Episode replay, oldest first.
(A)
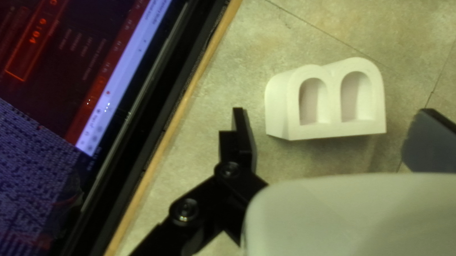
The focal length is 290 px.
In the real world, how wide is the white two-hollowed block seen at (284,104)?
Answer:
4.3 cm
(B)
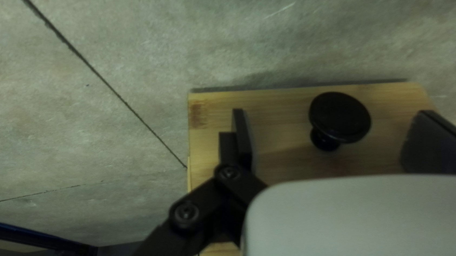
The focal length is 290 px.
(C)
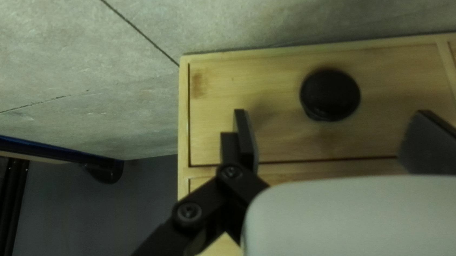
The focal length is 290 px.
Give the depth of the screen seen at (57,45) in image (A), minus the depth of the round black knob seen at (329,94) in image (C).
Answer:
4.4 cm
